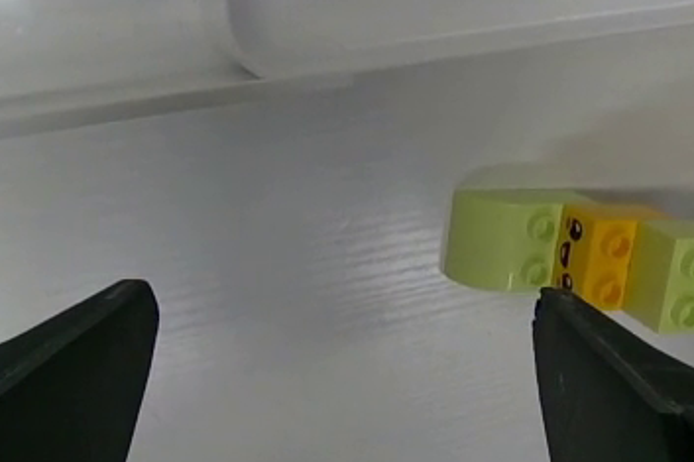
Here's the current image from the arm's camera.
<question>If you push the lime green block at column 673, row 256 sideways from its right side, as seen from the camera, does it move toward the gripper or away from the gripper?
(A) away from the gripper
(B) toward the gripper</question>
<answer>B</answer>
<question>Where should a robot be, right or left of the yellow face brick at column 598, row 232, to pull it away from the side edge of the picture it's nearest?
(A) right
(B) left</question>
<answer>B</answer>
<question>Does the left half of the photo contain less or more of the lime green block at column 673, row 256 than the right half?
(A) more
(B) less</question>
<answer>B</answer>
